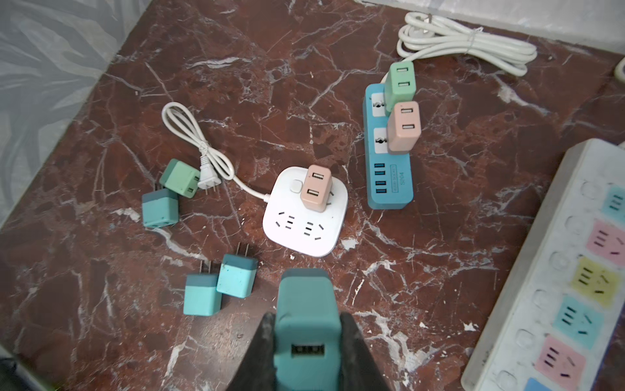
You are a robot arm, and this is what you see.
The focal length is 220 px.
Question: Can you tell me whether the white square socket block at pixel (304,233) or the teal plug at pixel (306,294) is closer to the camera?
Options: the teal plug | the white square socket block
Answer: the teal plug

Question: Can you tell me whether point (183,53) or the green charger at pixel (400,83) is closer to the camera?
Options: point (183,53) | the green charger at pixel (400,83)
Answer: the green charger at pixel (400,83)

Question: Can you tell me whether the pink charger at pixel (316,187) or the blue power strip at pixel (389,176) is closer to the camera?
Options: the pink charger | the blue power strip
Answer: the pink charger

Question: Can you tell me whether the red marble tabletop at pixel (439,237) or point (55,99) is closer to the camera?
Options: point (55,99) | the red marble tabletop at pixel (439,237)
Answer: the red marble tabletop at pixel (439,237)

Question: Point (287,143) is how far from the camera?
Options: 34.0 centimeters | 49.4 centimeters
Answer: 34.0 centimeters

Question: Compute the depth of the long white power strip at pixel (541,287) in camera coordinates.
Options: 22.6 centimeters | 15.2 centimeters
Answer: 22.6 centimeters

